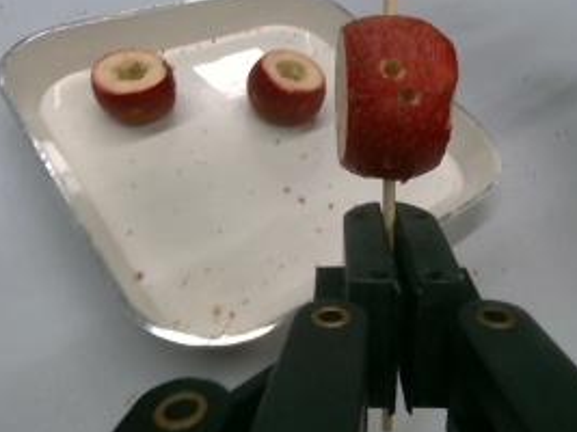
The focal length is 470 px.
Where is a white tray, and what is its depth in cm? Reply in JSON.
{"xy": [210, 195], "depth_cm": 16.7}
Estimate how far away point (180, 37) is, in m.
0.21
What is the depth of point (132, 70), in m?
0.18
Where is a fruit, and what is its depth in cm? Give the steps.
Location: (396, 81)
Endpoints: (396, 16), (396, 180)
Apparent span = 180 − 16 = 164 px
Physical span ≈ 2.7 cm
Distance from the camera = focal length × physical span / apparent span = 470 × 2.7 / 164 = 7.7 cm
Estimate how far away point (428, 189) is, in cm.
19.0
